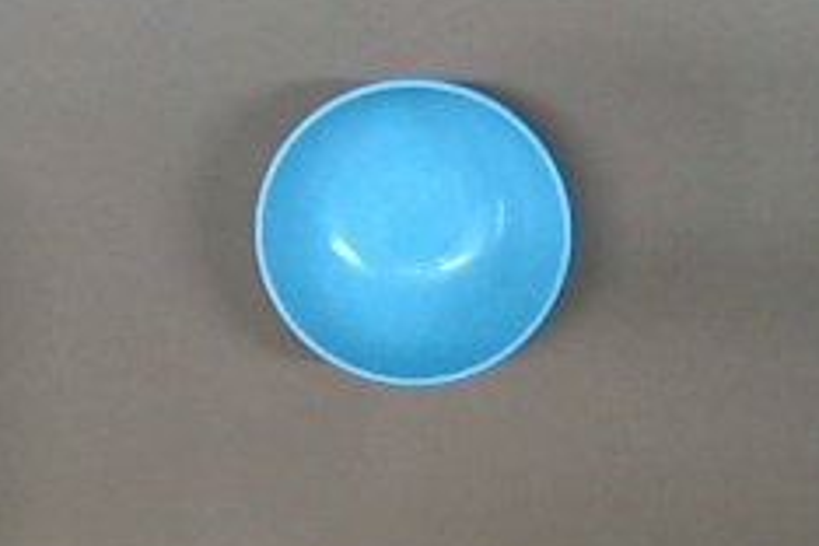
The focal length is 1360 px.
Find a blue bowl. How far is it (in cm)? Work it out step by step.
Location: (411, 204)
Edges: (257, 232), (568, 232)
Apparent size = 568 - 257 = 311 px
Real size ≈ 13.8 cm
Depth = focal length * real size / apparent size = 1360 * 13.8 / 311 = 60.3 cm
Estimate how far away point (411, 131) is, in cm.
61.8
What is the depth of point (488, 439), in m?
0.658
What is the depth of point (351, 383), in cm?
65.7
